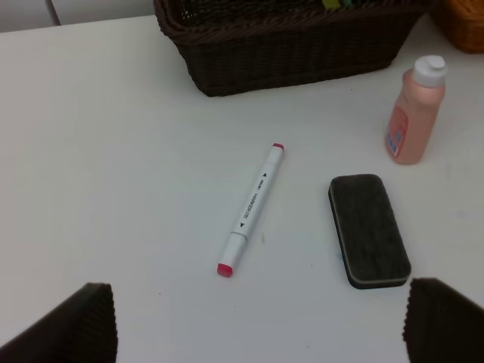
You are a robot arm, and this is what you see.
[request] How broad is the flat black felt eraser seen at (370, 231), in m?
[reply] I'd say 0.056 m.
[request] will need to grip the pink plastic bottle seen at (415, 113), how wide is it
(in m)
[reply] 0.039 m or so.
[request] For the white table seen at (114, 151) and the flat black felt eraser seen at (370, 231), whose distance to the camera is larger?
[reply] Probably the white table.
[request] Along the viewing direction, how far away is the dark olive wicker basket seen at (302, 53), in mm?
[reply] Close to 514 mm.
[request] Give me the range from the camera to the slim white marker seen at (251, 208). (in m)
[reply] That's 0.450 m.
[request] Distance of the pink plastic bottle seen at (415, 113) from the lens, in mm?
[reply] About 429 mm.
